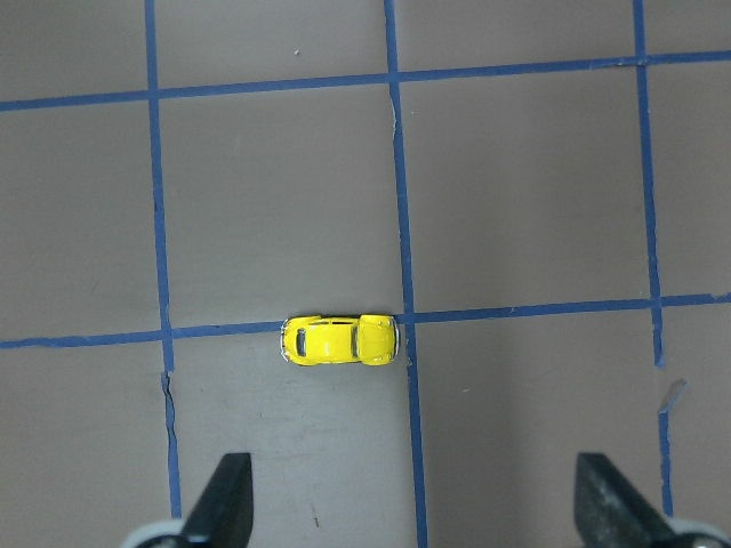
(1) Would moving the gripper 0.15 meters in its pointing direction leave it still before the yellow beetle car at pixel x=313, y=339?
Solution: yes
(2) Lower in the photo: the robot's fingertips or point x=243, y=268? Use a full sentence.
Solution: The robot's fingertips are lower in the photo.
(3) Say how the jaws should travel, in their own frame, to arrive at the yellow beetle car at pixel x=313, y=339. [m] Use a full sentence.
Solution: The fingertips will meet the yellow beetle car at pixel x=313, y=339 after a gripper-frame move of 0.063 meters to the left, 0.034 meters down and 0.319 meters forward.
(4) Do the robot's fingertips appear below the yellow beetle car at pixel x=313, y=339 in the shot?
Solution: Yes.
